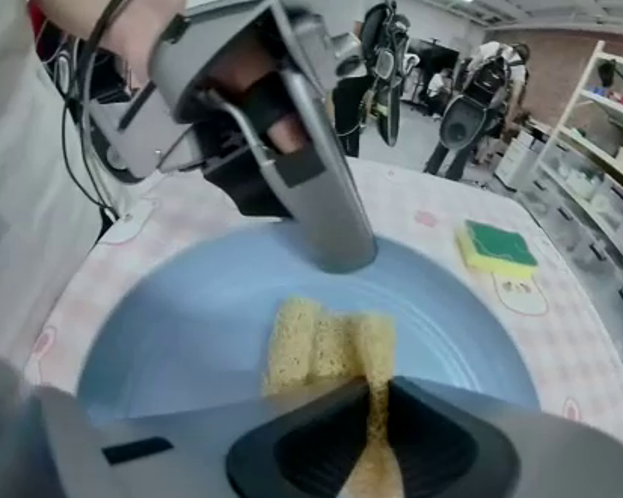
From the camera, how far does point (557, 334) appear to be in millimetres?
131

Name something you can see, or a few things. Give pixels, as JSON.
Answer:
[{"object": "sponge", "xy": [320, 346]}, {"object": "plate", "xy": [193, 325]}]

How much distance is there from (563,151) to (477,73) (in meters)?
1.06

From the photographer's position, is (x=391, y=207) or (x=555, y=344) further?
(x=391, y=207)

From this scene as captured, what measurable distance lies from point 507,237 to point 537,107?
3.72m

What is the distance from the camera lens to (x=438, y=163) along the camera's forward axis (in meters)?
1.99

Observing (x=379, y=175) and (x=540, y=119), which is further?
(x=540, y=119)

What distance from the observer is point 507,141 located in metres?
2.20

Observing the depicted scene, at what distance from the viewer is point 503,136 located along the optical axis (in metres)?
2.23

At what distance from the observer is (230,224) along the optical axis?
0.24 m

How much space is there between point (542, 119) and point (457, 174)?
5.724ft

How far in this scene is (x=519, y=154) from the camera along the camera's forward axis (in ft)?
5.83

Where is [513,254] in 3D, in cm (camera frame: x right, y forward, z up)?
(21.6, 18.0, -0.2)

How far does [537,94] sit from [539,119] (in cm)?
46.9

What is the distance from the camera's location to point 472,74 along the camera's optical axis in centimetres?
121.2

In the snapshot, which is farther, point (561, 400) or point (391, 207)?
point (391, 207)

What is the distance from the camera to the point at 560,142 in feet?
3.68

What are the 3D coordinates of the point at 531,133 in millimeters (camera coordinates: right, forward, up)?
(2394, 1639, 1446)
